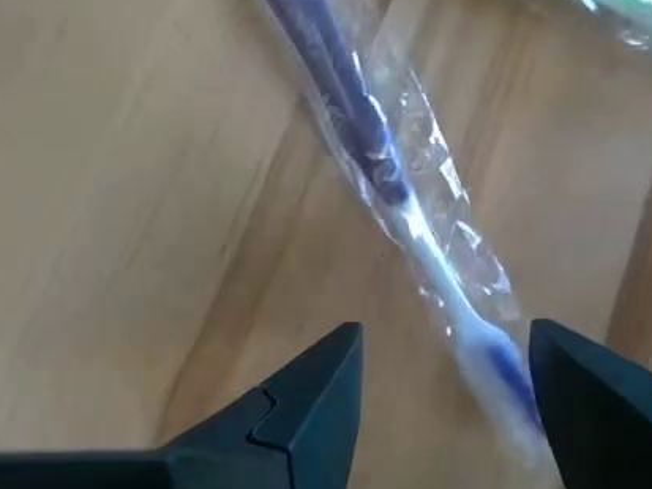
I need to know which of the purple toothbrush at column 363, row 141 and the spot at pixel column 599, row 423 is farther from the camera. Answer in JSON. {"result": "purple toothbrush at column 363, row 141"}
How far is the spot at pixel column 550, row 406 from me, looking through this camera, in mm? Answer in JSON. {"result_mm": 87}
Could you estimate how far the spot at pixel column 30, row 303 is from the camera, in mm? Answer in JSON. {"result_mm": 110}
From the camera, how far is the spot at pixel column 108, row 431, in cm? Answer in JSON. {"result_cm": 11.1}
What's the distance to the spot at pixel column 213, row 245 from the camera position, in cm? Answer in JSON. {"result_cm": 11.6}
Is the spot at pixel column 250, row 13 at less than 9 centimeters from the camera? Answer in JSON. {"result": false}
